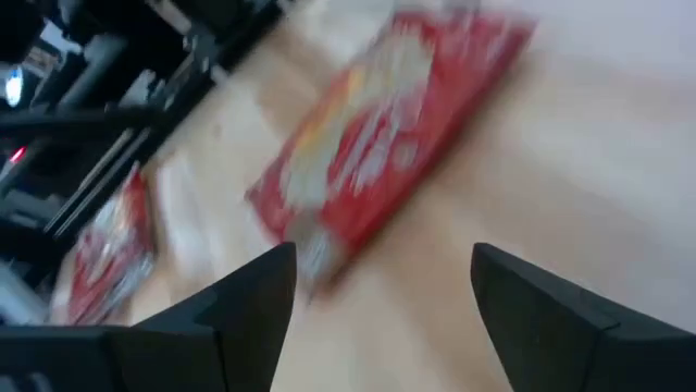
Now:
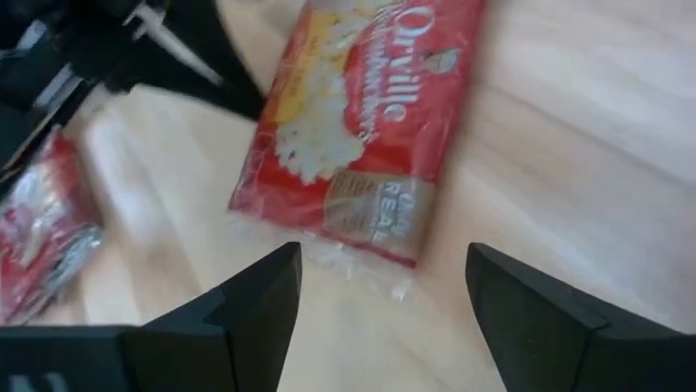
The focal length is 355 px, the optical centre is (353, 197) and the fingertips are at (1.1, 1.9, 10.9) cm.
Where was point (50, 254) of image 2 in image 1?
[112, 275]
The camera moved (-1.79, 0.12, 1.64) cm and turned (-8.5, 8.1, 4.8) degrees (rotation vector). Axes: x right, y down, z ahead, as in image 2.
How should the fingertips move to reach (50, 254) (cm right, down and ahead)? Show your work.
Match in image 1: (112, 275)
Lens distortion: small
Corrected for the turn = (112, 275) rotated by (8.5, -8.1, -4.8) degrees = (45, 250)
Disparity in x = 45 - 50 = -5 px, too small to triangulate
Depth by eye ≈ 24.3 cm
Right of the camera ≈ -21.1 cm
Down from the camera ≈ 3.9 cm
From the fingertips = (right, down, depth) - fingertips = (-21.1, 3.9, 24.3) - (1.1, 1.9, 10.9) = (-22.2, 2.0, 13.4) cm
Between the fingers? no
